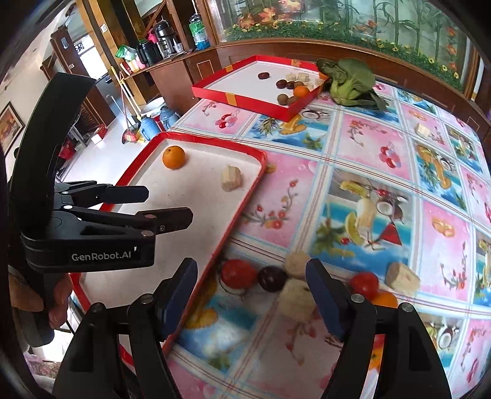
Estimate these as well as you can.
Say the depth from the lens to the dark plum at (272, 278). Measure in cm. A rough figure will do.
16 centimetres.

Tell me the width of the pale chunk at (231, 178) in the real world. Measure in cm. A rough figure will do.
3 centimetres.

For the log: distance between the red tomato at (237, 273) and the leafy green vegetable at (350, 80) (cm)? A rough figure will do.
37 centimetres.

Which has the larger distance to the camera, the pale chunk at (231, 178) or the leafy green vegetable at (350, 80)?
The leafy green vegetable.

